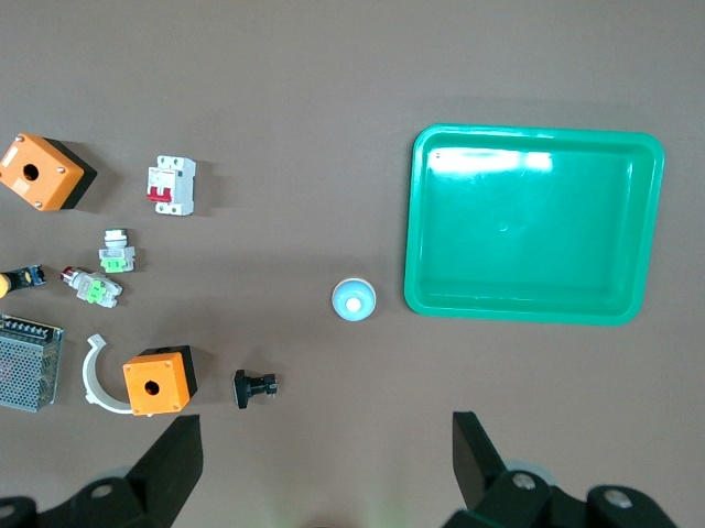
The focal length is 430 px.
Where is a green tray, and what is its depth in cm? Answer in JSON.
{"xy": [532, 220], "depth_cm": 60.6}
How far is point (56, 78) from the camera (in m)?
0.604
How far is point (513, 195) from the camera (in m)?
0.602
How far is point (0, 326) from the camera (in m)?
0.649
